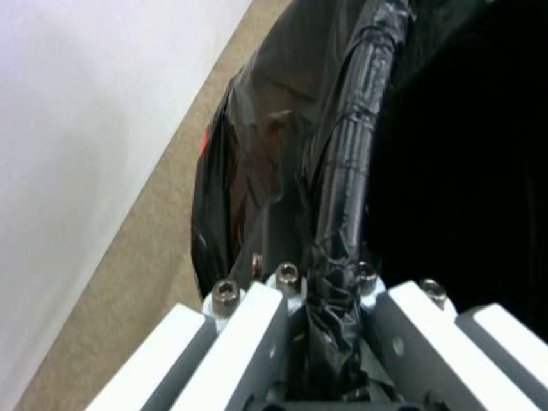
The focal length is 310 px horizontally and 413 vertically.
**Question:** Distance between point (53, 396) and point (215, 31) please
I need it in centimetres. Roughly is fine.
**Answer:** approx. 61 centimetres

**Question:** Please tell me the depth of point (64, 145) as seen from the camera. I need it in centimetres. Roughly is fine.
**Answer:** approx. 37 centimetres

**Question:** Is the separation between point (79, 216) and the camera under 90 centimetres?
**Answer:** yes

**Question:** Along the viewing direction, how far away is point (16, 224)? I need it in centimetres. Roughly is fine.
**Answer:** approx. 34 centimetres

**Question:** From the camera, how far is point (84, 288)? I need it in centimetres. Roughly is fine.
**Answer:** approx. 49 centimetres

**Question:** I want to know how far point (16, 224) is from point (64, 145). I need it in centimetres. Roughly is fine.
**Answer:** approx. 8 centimetres

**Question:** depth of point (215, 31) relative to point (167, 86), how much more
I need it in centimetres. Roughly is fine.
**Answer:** approx. 15 centimetres

